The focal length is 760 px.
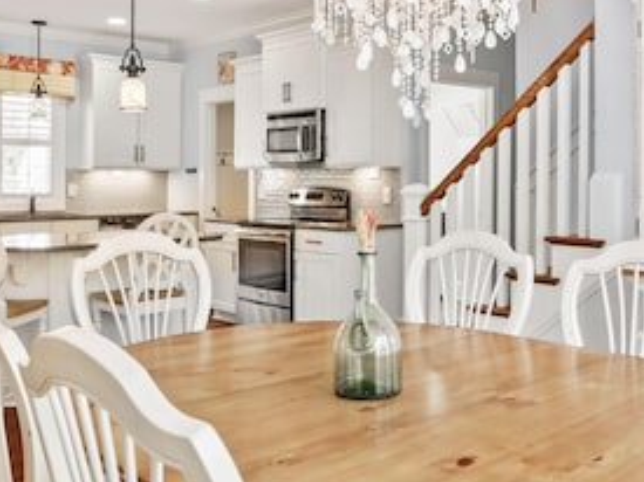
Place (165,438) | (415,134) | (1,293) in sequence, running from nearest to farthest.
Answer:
1. (165,438)
2. (1,293)
3. (415,134)

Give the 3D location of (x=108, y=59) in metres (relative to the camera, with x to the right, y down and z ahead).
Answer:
(-1.94, -1.68, 7.13)

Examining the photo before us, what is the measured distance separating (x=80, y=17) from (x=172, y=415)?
6447 millimetres

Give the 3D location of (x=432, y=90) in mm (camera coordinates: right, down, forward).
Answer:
(874, -1191, 5885)

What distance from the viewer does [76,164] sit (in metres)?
7.29

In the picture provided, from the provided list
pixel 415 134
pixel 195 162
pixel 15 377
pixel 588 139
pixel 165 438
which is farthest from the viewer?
pixel 195 162

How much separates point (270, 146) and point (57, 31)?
8.13ft

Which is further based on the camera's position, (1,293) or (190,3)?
(190,3)

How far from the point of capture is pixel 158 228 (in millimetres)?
4598

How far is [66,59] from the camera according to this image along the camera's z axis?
724 cm

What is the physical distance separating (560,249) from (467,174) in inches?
30.1

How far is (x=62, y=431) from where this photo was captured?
99 centimetres

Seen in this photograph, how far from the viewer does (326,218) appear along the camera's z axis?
6.07 m

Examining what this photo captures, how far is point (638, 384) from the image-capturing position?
1650mm

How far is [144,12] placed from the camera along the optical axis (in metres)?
6.36

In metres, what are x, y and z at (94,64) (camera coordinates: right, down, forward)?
(-2.05, -1.62, 7.07)

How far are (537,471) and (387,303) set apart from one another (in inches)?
165

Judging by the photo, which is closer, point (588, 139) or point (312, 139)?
point (588, 139)

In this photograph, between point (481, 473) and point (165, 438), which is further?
point (481, 473)

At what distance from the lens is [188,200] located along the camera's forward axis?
25.5 ft

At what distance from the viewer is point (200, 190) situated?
758 centimetres

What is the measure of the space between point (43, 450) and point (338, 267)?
4275 millimetres

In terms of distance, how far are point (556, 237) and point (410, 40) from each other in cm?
142
